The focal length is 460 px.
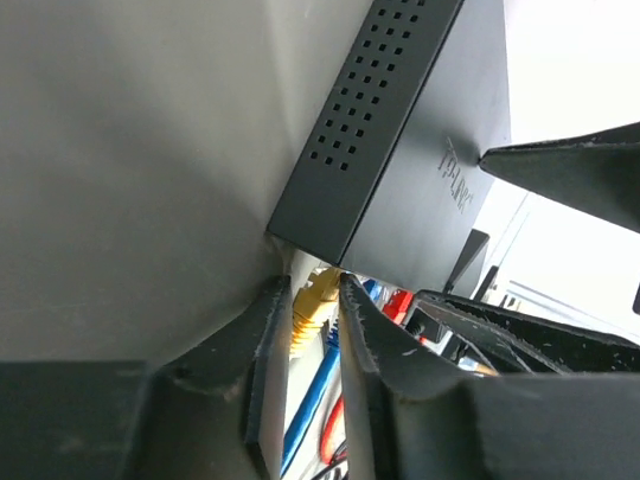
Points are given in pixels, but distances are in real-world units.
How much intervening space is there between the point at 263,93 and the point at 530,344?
0.390ft

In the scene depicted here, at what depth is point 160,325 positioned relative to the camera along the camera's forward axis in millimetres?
107

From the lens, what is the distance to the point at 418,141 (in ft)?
0.444

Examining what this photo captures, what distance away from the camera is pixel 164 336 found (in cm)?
11.0

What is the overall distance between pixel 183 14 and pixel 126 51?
0.51 inches

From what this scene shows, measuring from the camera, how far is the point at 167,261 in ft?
0.330

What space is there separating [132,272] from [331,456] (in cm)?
24.6

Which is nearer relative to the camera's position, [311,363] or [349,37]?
[349,37]

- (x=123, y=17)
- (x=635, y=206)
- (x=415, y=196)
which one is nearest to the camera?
(x=123, y=17)

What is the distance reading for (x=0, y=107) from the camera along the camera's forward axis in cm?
6.0

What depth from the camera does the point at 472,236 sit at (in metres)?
0.307

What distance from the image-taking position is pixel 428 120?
13.5 centimetres

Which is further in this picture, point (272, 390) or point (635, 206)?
point (635, 206)

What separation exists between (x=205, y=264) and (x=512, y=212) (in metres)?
0.580

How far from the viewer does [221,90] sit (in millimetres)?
93

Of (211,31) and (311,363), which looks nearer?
(211,31)

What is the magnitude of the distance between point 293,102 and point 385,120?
0.025m

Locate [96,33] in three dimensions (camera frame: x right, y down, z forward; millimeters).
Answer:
(-34, -31, 67)

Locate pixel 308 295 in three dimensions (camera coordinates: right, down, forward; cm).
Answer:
(-0.4, 1.8, 14.8)

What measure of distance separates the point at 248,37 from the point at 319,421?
0.206m

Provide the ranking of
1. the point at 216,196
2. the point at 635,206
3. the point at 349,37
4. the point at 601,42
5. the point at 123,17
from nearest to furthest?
the point at 123,17 < the point at 216,196 < the point at 349,37 < the point at 635,206 < the point at 601,42

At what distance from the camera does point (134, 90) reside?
77 millimetres

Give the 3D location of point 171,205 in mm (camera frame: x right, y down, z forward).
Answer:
(-31, -7, 95)
